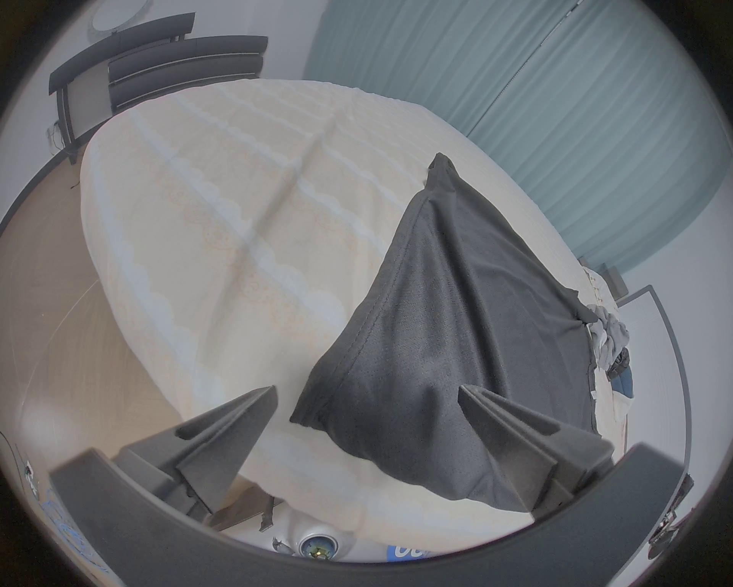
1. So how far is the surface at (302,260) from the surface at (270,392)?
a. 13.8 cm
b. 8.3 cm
b
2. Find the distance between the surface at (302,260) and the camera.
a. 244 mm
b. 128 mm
b
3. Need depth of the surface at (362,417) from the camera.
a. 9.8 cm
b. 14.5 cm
a
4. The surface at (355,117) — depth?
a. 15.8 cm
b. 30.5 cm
b
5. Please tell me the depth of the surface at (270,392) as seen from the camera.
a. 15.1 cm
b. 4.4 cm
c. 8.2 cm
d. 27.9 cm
c
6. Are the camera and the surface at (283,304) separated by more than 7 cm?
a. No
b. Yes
b
